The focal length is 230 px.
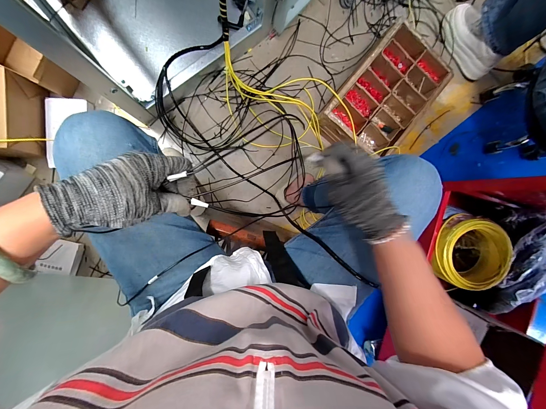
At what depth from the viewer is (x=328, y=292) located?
1.324 ft

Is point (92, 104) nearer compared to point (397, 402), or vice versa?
point (397, 402)

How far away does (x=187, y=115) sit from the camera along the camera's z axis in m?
0.730

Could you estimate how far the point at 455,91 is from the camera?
0.858 m

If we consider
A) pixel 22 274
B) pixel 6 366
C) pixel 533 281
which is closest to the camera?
pixel 22 274

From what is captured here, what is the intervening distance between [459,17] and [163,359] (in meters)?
1.178

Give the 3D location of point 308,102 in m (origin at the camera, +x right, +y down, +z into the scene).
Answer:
(0.120, -0.342, 0.782)

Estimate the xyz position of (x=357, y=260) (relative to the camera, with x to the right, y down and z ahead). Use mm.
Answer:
(141, 93, 391)

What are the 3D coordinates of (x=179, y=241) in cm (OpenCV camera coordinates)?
(-15.4, 6.2, 38.6)

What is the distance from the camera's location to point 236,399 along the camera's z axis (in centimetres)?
16.3

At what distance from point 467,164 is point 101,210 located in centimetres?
120.5

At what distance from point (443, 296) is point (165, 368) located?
0.977ft

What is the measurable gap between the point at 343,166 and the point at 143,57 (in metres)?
0.752

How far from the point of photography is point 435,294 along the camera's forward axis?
0.257m

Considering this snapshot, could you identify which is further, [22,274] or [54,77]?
[54,77]

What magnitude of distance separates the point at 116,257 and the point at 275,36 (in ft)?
2.607

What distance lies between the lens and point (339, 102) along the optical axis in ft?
2.241

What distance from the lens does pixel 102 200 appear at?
0.207 metres

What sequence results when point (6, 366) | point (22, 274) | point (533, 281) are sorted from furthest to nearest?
point (533, 281) > point (6, 366) > point (22, 274)

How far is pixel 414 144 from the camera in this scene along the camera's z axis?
32.99 inches

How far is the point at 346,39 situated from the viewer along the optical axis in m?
0.791

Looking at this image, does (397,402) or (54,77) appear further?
(54,77)

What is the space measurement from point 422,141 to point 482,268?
17.52 inches
